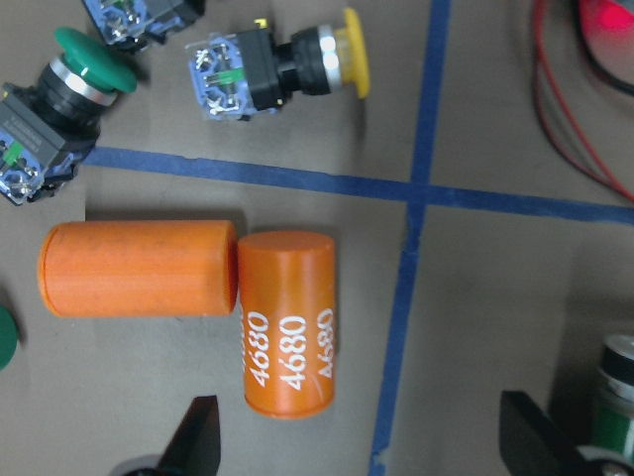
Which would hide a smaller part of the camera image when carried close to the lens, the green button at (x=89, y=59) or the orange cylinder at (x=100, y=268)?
the green button
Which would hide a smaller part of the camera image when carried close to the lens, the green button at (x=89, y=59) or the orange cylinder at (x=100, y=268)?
the green button
